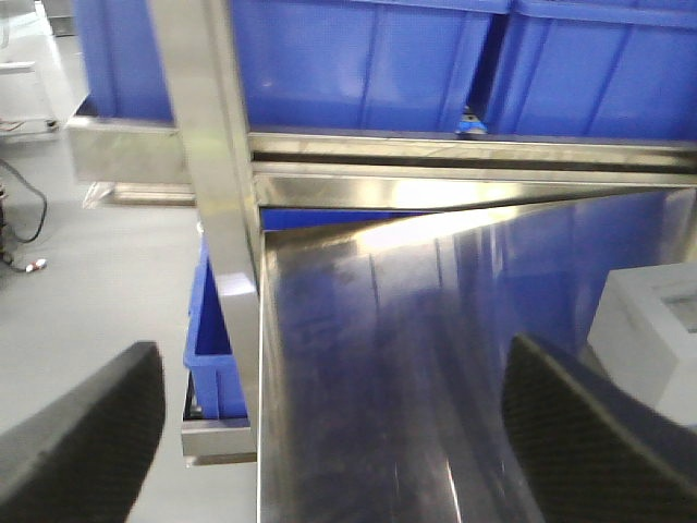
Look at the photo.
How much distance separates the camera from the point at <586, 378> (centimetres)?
9.8

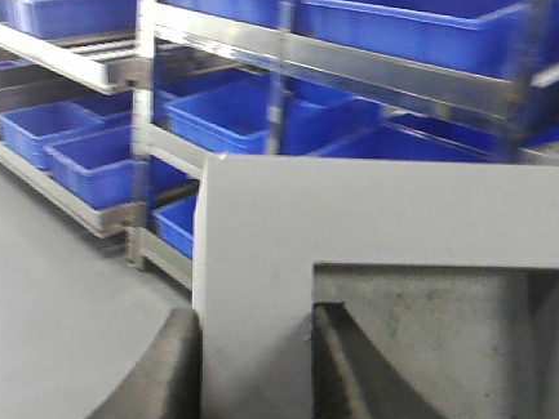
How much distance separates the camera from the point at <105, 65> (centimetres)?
214.9

